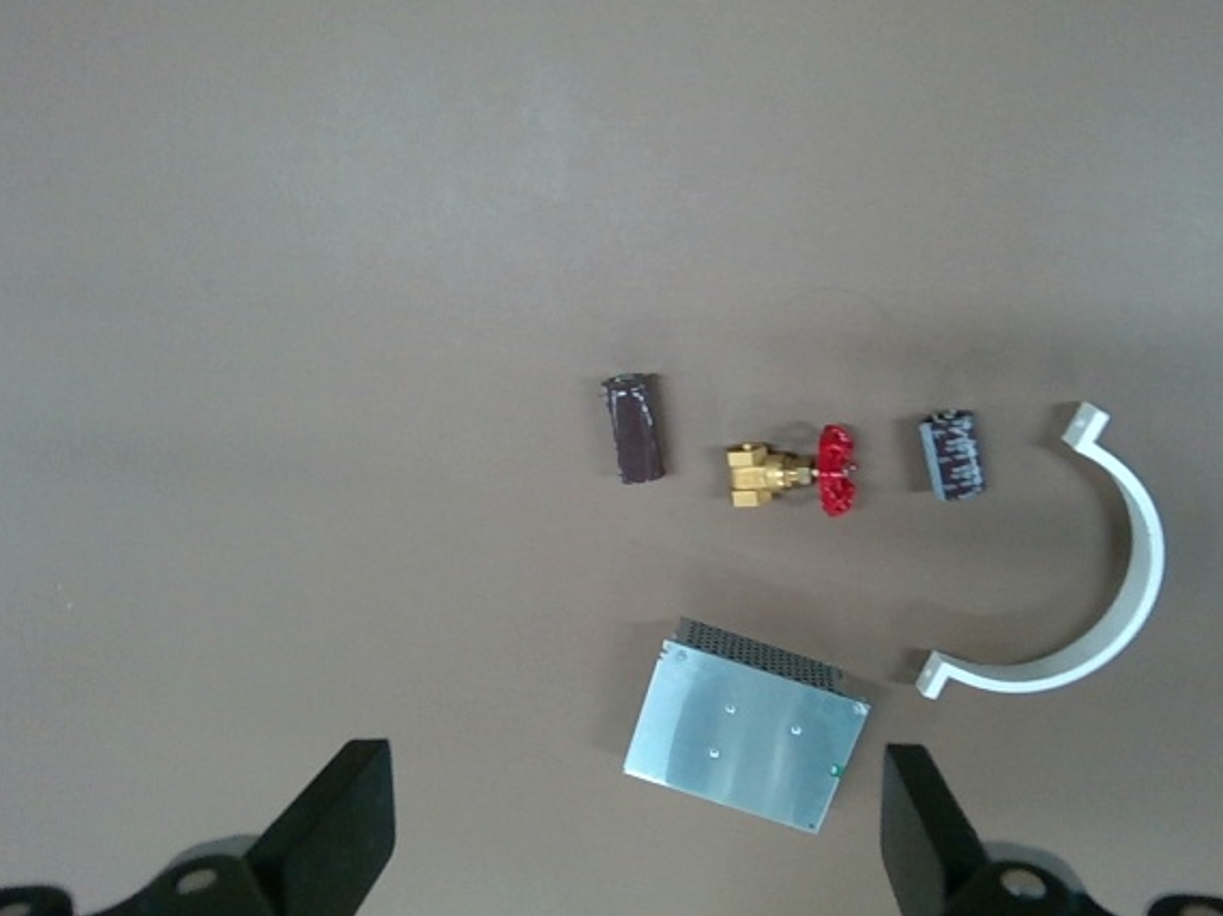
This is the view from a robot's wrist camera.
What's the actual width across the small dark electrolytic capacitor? Roughly 3.0 centimetres.
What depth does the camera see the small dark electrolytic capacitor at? Estimated at 46.7 centimetres.
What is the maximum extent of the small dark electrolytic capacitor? Looks like 5.1 centimetres.
